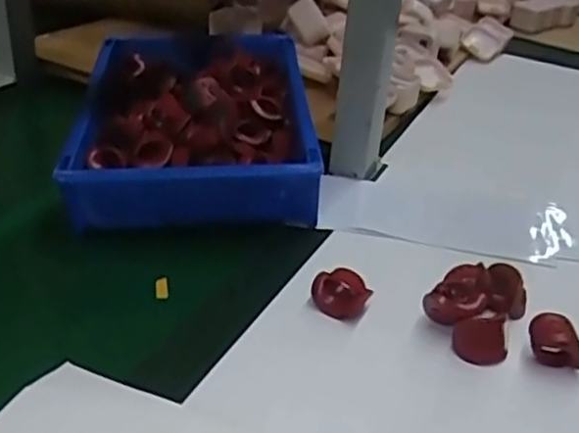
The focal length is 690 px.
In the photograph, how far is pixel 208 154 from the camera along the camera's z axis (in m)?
0.601

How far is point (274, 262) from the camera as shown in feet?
2.009

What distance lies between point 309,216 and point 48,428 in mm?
266

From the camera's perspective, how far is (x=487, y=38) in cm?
106.9

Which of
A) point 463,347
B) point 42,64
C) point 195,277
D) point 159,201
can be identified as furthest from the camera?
point 42,64

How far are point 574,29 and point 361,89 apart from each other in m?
0.710

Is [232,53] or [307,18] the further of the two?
[307,18]

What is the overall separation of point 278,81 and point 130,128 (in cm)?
19.6

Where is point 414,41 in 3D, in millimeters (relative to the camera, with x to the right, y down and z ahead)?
(173, -241, 942)

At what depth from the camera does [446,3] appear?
1136 mm

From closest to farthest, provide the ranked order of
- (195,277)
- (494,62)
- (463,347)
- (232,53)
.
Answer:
(463,347)
(195,277)
(232,53)
(494,62)

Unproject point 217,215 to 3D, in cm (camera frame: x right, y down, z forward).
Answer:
(-5.9, -0.1, 57.2)

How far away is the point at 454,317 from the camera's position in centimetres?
47.6

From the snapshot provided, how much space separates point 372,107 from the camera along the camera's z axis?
2.133 ft

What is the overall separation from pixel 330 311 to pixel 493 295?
11.9 cm

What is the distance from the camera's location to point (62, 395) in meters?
0.539

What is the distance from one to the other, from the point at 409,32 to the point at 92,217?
0.566 m

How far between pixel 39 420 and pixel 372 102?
1.304ft

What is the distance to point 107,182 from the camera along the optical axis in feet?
1.770

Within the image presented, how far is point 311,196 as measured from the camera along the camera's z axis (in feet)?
1.852

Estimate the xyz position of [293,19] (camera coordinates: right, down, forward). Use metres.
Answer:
(0.005, -0.259, 0.902)

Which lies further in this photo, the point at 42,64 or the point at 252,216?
the point at 42,64

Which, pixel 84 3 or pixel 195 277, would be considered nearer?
pixel 195 277
